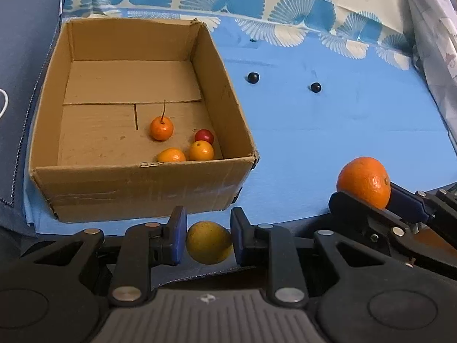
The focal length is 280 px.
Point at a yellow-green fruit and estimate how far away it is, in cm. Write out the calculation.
Location: (208, 239)
Edge pixels: (205, 220), (212, 264)
Size in pixels = √((212 − 205)² + (264 − 220)²) = 45 px
Physical size ≈ 2.2 cm
Depth = focal length × physical size ÷ size in pixels = 280 × 2.2 ÷ 45 = 13.7 cm
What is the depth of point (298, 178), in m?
0.497
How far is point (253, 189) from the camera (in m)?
0.465
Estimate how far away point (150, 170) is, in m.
0.308
